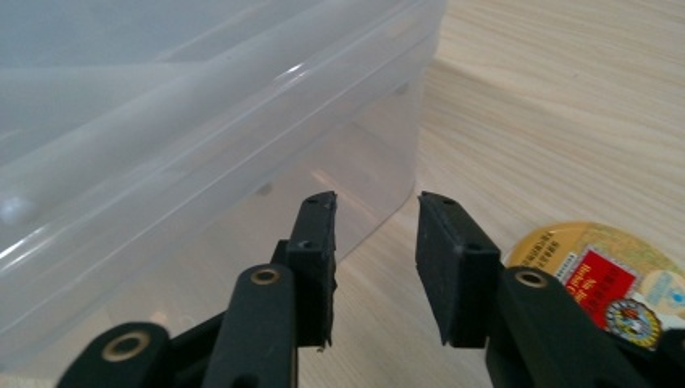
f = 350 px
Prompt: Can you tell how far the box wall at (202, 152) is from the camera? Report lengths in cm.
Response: approx. 8.3 cm

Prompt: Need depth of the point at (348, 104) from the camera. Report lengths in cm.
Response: approx. 10.9 cm

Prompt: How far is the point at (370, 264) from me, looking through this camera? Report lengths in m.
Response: approx. 0.176 m

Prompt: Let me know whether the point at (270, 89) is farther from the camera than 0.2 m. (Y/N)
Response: N

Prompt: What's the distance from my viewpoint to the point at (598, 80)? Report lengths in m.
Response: approx. 0.228 m

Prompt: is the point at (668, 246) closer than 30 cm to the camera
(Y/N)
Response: Y

